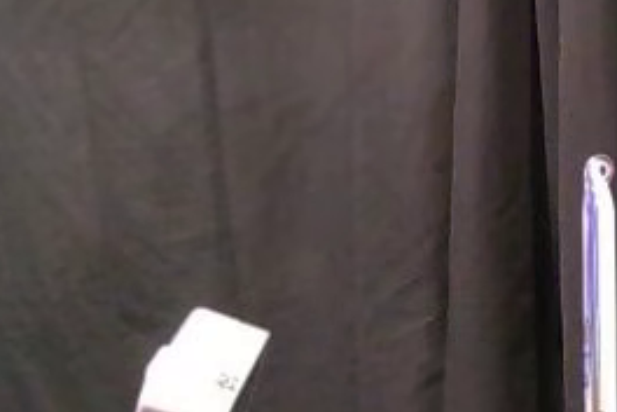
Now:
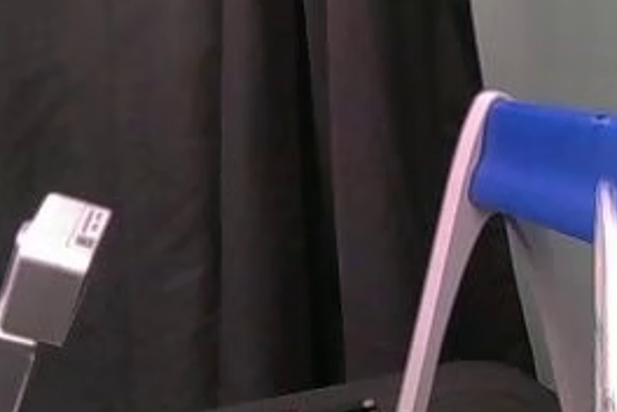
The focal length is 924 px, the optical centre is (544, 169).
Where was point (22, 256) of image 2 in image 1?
[147, 405]
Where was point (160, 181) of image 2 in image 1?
[391, 223]
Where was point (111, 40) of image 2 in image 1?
[349, 79]
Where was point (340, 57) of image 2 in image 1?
[576, 99]
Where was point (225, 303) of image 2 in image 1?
[450, 356]
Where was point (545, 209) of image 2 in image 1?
out of view
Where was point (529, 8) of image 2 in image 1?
out of view
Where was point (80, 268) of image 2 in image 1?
out of view
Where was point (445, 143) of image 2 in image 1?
out of view
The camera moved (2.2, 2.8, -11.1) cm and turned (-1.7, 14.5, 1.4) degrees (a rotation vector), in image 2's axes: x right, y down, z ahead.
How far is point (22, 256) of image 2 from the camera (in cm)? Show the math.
Same point in image 1: (147, 405)
Lens distortion: small
Corrected for the turn = (147, 405) rotated by (1.7, -14.5, -1.4) degrees = (-159, 425)
Shift in x = -159 - 22 = -181 px
Pixels from centre = -159 - 544 = -703 px
Depth = (focal length × move right - pixels from centre × move ahead) / shift = (924 × 2.2 - (-703) × (-11.1)) / (-181) = (2032.8 - 7803.3) / (-181) = -5770.5 / (-181) = 31.9 cm
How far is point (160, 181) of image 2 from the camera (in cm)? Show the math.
Same point in image 1: (391, 223)
Lens distortion: small
Corrected for the turn = (391, 223) rotated by (1.7, -14.5, -1.4) degrees = (136, 206)
Shift in y = 206 - 181 = 25 px
Pixels from centre = 206 - 169 = 37 px
Depth = (focal length × move down - pixels from centre × move ahead) / shift = (924 × 2.8 - 37 × (-11.1)) / 25 = (2587.2 - (-410.7)) / 25 = 2997.9 / 25 = 119.9 cm
